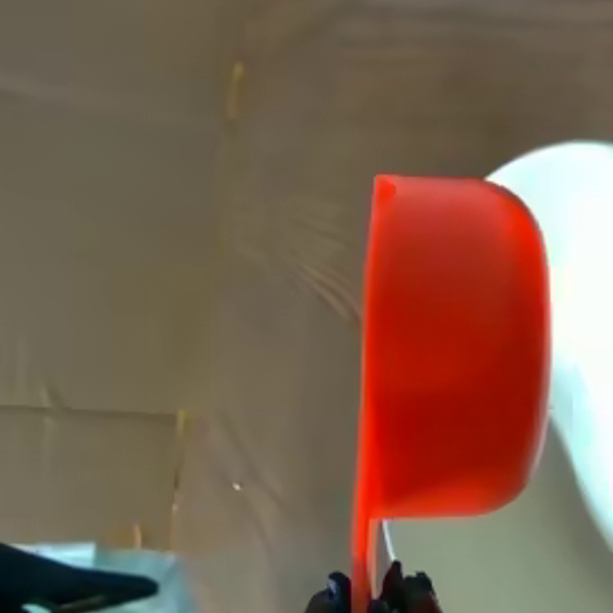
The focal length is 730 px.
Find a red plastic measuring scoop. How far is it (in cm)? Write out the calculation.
Pixel: (455, 300)
Endpoints: (364, 397), (545, 407)
Apparent span = √((545 − 364)² + (407 − 397)²) = 181 px
True span ≈ 2.5 cm
Depth = focal length × true span / apparent span = 730 × 2.5 / 181 = 10.1 cm
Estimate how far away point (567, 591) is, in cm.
25.9
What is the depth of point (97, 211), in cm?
88.8
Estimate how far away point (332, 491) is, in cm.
56.6
